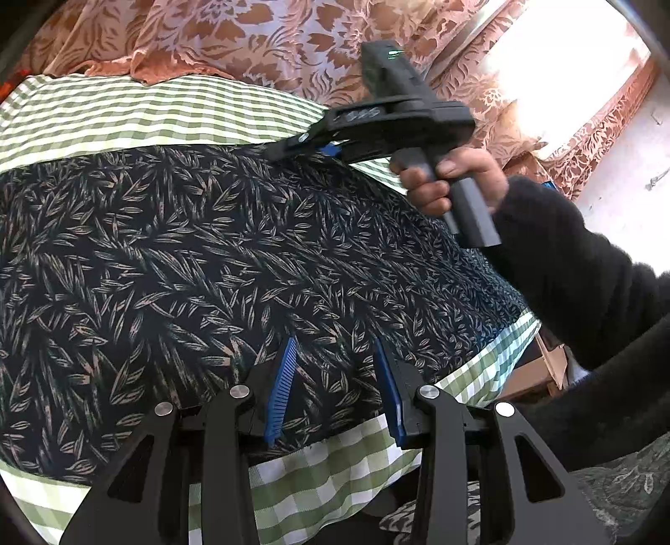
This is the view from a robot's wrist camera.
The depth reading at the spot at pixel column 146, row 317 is 81 mm.
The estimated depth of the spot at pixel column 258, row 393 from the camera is 78 mm.
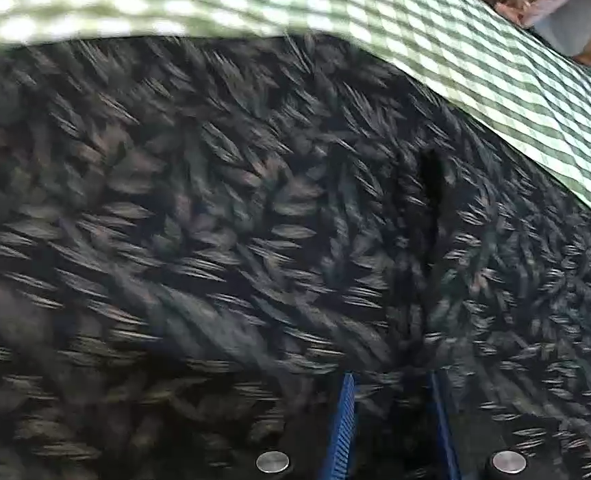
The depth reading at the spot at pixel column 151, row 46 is 162 mm.
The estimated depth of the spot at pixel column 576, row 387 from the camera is 146 mm.
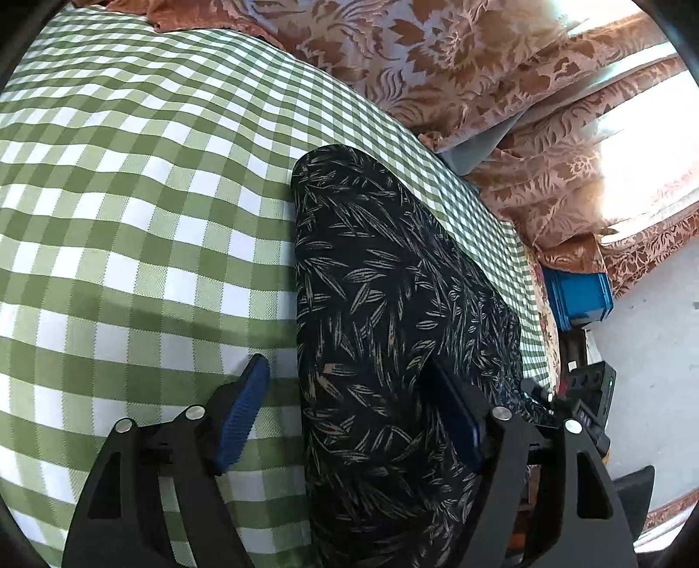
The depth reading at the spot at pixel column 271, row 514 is 79 mm.
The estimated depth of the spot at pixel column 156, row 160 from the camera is 96 mm.
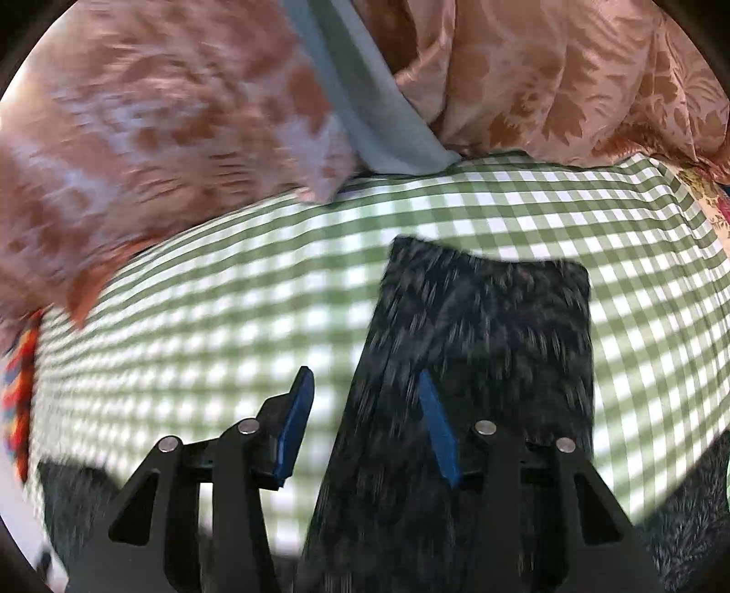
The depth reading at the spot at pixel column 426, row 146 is 195 mm.
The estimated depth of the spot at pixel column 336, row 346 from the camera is 167 mm.
